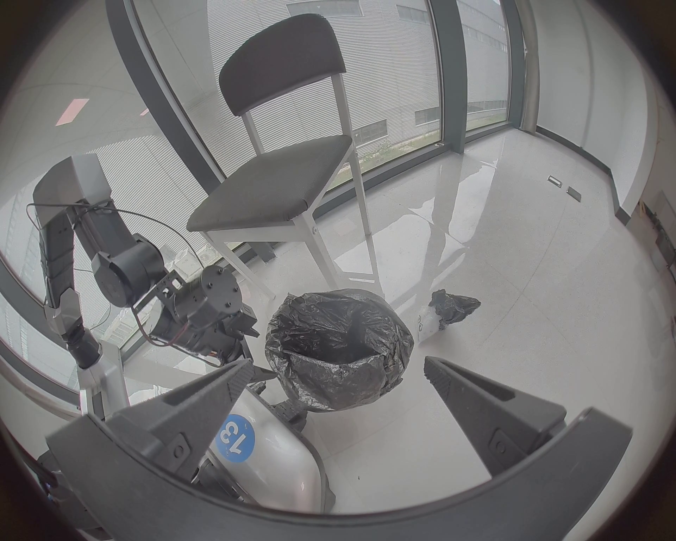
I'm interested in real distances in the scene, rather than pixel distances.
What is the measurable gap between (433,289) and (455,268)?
127 mm

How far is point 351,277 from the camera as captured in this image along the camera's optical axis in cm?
69.4

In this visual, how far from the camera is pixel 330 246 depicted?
2.710 ft

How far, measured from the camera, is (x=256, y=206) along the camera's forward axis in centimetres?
29.0

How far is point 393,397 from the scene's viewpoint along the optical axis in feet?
1.410

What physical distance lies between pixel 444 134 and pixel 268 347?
1621 mm

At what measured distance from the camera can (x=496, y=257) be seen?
1.842 ft

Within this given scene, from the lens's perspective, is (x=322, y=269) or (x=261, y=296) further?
(x=261, y=296)

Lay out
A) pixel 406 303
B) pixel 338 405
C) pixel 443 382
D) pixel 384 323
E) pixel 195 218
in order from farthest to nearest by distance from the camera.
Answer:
pixel 406 303, pixel 195 218, pixel 384 323, pixel 338 405, pixel 443 382

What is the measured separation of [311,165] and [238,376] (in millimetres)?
377

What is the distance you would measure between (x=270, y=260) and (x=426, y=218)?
771 mm

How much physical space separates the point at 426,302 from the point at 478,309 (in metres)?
0.177

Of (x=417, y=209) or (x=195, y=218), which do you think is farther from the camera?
(x=417, y=209)

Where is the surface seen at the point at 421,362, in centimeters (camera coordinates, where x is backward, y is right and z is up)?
(-46.3, 24.3, -26.8)

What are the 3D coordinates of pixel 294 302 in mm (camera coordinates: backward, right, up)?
(-378, -92, -67)

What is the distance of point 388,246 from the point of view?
28.87 inches

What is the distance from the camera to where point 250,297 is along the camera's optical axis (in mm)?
770

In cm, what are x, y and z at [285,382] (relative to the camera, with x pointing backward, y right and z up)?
(-28.3, -9.3, -19.8)

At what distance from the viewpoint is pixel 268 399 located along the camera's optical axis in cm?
49.6

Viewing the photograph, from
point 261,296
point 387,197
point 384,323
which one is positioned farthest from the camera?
point 387,197

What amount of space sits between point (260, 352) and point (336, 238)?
0.579m

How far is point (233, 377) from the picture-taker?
7.3 centimetres

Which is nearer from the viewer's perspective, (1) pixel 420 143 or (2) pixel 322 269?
(2) pixel 322 269
